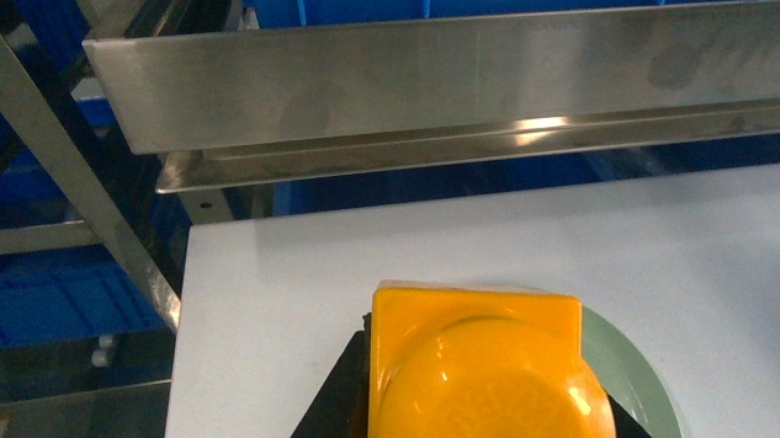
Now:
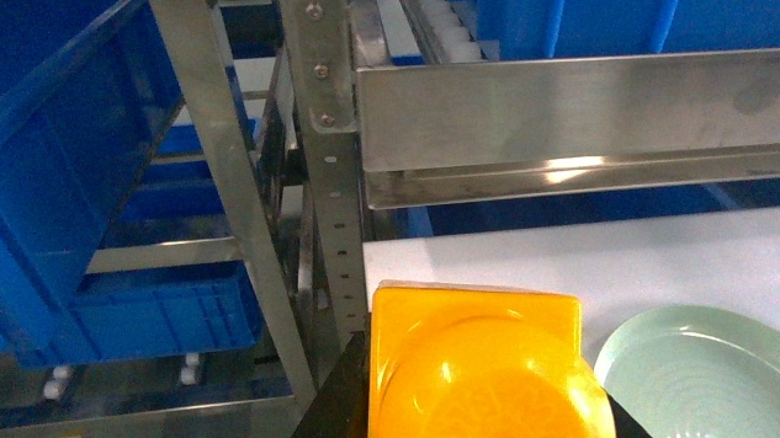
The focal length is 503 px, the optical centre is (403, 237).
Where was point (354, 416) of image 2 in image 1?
on the gripper
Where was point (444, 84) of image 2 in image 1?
[188, 57]
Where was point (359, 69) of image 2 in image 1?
[84, 43]
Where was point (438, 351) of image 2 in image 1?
moved
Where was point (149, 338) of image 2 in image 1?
[57, 322]
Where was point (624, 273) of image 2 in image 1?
[457, 253]
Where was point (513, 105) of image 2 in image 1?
[275, 78]
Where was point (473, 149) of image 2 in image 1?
[248, 127]
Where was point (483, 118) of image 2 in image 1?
[247, 93]
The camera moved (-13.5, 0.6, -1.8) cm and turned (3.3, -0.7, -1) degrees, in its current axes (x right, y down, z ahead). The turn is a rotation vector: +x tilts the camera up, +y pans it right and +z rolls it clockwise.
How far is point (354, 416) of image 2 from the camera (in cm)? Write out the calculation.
In image 1: it moves with the camera, so can't triangulate
Depth by eye ≈ 7.0 cm
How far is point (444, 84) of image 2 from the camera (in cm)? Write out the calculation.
In image 1: (188, 57)
Lens distortion: small
Without the rotation = (188, 57) rotated by (-3.3, 0.7, 1) degrees = (202, 86)
Disparity in x = 202 - 444 = -242 px
Pixels from centre = 202 - 403 = -201 px
Depth = (focal length × move right - pixels from centre × move ahead) / disparity = (503 × (-13.5) - (-201) × (-1.8)) / (-242) = (-6790.5 - 361.8) / (-242) = -7152.3 / (-242) = 29.6 cm
